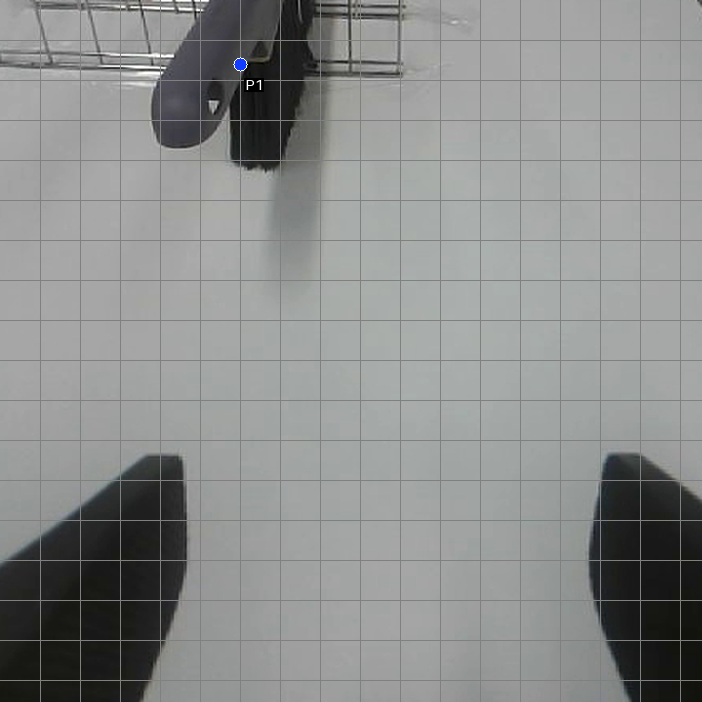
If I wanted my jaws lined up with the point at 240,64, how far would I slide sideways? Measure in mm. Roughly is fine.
68 mm to the left
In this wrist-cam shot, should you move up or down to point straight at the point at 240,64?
up
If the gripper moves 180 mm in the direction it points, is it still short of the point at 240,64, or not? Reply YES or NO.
YES
